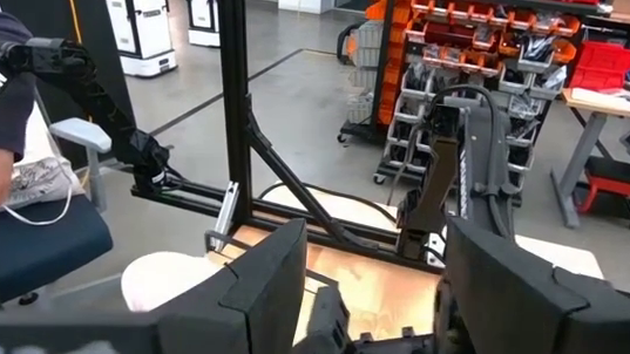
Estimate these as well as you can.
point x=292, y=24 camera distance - 19.3 ft
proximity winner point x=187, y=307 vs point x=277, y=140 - point x=187, y=307
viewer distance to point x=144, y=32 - 12.4 ft
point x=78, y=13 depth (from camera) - 7.0 ft
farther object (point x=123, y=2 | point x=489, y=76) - point x=123, y=2
